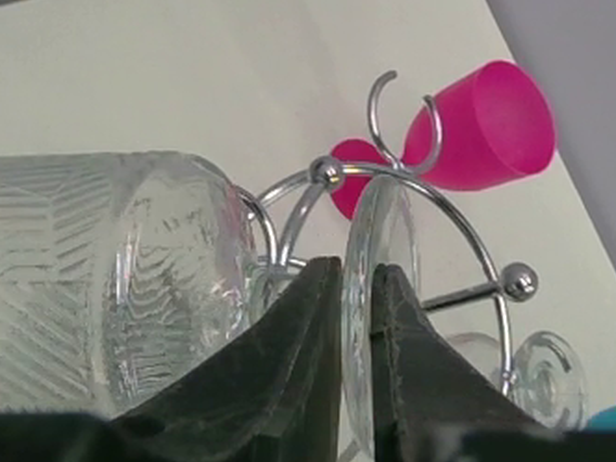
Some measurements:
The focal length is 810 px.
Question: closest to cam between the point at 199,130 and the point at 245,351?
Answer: point at 245,351

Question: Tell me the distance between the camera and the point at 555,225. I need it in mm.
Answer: 806

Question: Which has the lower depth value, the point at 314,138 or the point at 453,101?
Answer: point at 453,101

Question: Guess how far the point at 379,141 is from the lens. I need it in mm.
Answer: 666

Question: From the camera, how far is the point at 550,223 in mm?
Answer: 805

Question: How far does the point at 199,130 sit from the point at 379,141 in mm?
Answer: 161

